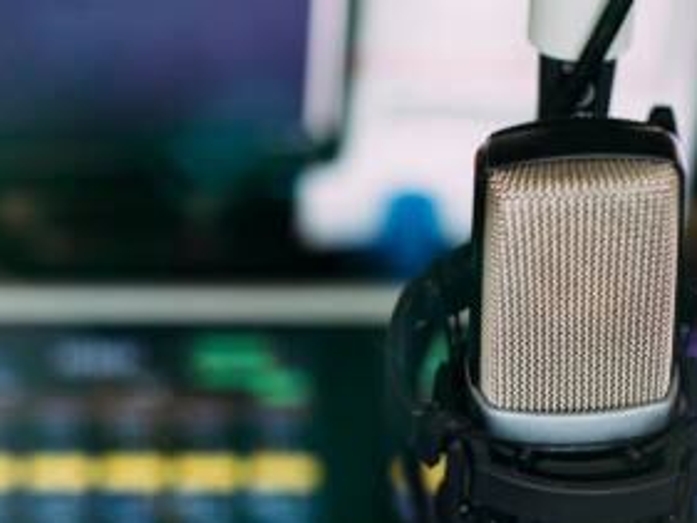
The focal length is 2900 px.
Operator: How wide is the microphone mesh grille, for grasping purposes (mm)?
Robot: About 51mm
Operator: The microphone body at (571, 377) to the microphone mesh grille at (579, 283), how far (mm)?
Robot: About 26mm
